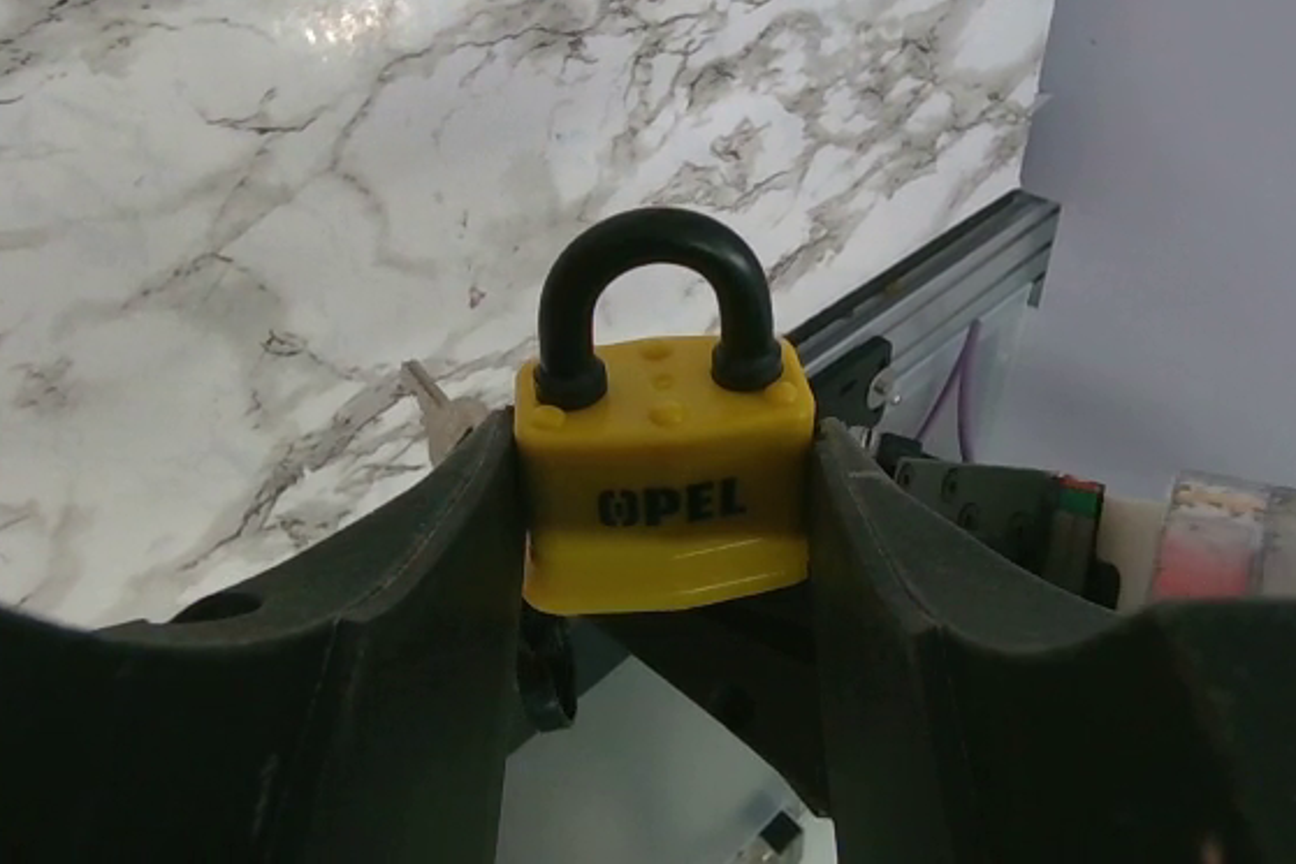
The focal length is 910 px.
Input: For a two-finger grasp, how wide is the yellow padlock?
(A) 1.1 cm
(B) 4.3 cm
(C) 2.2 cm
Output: B
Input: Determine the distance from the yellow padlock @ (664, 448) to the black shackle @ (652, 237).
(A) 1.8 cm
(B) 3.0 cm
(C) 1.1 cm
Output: B
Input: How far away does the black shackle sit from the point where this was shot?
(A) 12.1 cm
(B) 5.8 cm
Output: A
